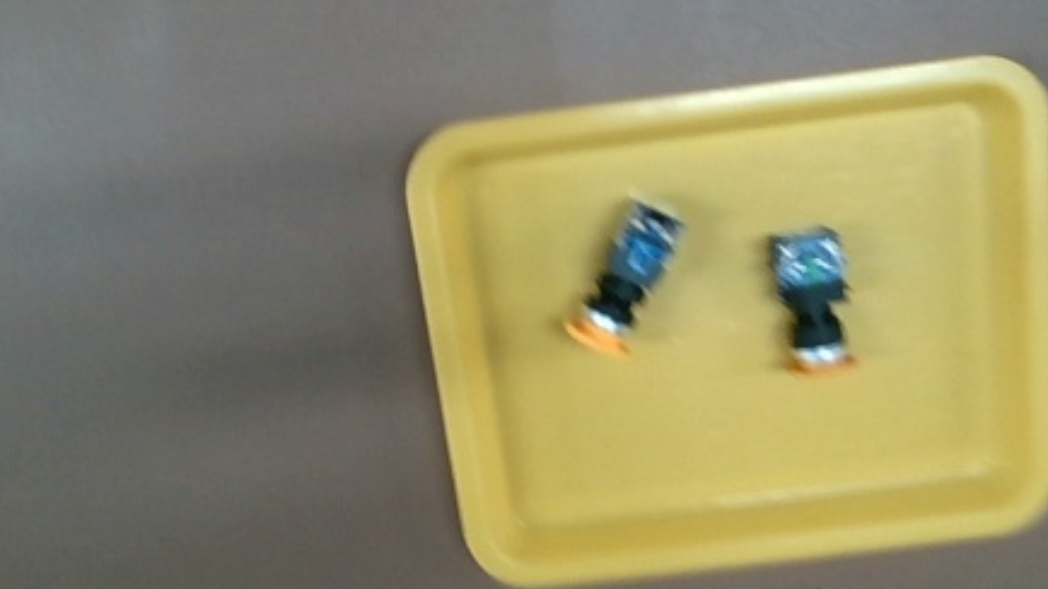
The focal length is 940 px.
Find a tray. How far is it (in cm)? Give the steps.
Location: (754, 457)
Edge pixels: (722, 90), (779, 560)
Size in pixels = sqrt((779 - 722)**2 + (560 - 90)**2) = 473 px
Actual size ~ 26.4 cm
Distance = focal length * actual size / size in pixels = 940 * 26.4 / 473 = 52.5 cm
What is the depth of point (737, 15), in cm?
48.9
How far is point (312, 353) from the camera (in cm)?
53.7
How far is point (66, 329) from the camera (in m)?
0.54
